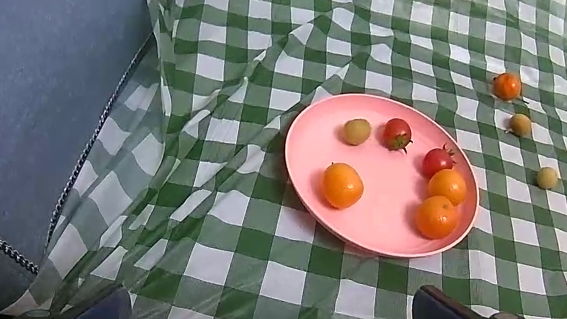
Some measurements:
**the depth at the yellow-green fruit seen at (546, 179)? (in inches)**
17.2 in.

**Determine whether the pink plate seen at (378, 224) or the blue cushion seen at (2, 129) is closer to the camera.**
The blue cushion.

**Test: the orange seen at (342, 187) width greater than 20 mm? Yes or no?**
Yes.

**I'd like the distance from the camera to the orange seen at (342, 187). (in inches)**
14.5 in.

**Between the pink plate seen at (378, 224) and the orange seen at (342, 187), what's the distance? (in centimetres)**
5.0 cm.

